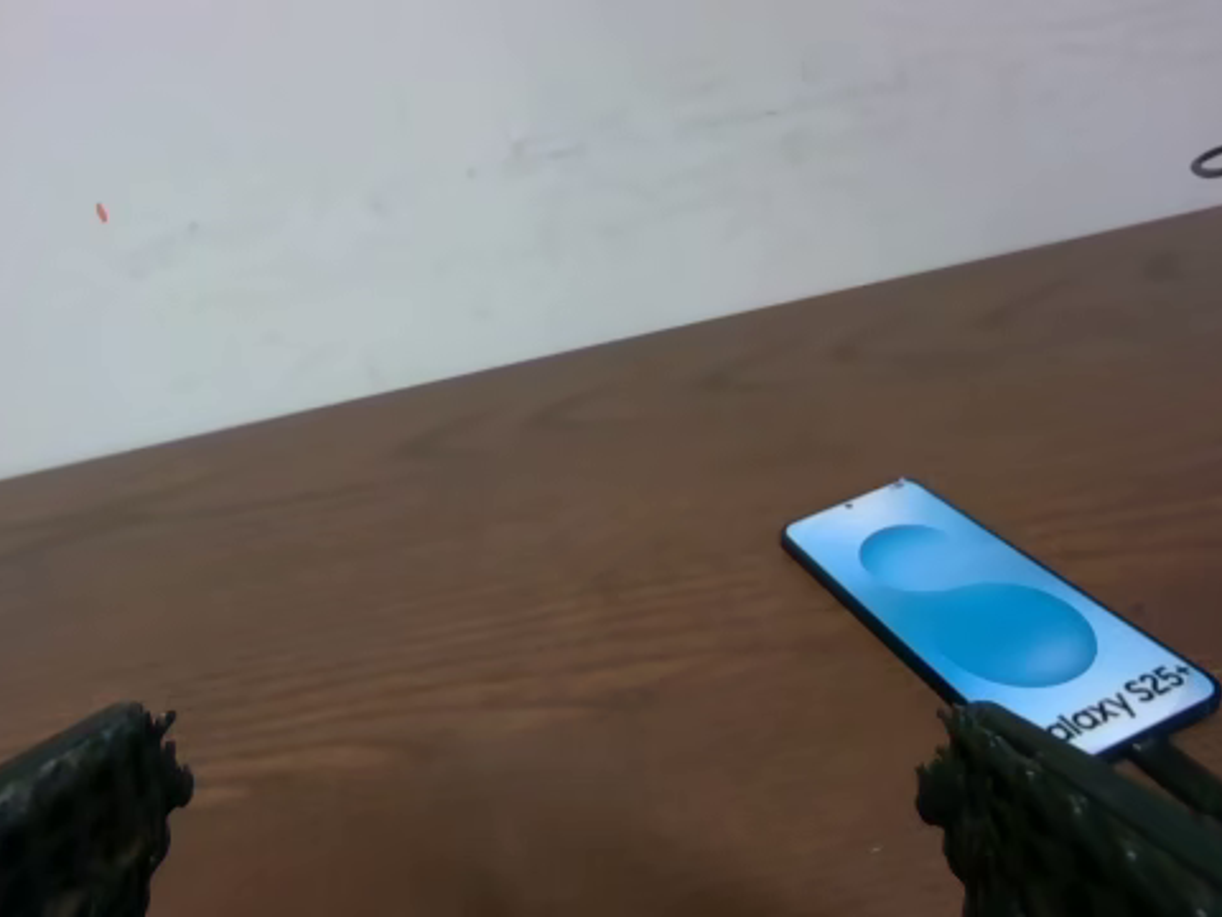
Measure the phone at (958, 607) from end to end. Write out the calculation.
Real size ≈ 15.0 cm
Opposite edges: (818, 515), (1148, 732)
Size in pixels = √((1148 − 818)² + (732 − 515)²) = 395 px
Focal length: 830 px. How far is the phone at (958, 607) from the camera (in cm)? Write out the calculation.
Depth = focal length × real size / size in pixels = 830 × 15.0 / 395 = 31.5 cm
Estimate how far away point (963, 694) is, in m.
0.289
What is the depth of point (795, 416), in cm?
48.3
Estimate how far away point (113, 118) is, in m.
0.516
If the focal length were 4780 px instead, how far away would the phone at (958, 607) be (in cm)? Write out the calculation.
Depth = focal length × real size / size in pixels = 4780 × 15.0 / 395 = 181.5 cm
